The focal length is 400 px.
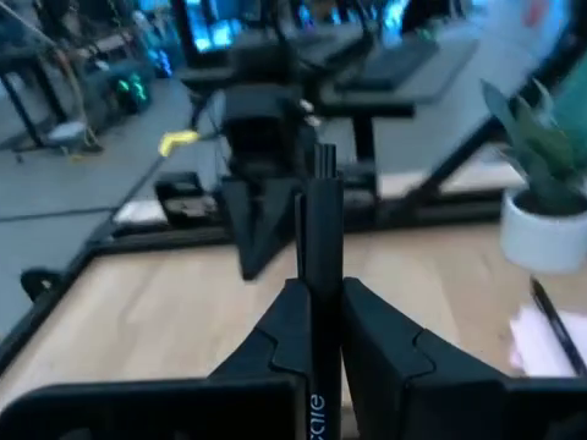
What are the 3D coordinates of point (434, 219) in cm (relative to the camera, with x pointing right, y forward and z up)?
(20.5, 57.7, 0.1)

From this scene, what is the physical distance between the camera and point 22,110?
3.911 m

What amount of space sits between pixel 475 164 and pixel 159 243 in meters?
0.555

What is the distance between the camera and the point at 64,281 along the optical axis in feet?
1.945

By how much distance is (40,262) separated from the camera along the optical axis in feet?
7.658

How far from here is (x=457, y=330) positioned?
422 millimetres

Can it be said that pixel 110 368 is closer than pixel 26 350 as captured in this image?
Yes

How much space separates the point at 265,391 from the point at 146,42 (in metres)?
5.556

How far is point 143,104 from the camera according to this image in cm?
481.4

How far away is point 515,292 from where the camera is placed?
453mm

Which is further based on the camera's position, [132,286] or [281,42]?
[132,286]

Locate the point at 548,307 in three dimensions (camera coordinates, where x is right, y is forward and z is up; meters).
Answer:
(0.271, 0.421, -0.093)

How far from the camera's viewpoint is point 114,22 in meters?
4.409

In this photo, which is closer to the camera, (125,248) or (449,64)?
(125,248)

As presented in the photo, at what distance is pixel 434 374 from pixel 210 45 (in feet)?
4.013

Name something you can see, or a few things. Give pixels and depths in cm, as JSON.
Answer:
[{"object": "dark pen", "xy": [319, 249], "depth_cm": 9.9}]

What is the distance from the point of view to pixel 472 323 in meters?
0.427

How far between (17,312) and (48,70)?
10.005 ft
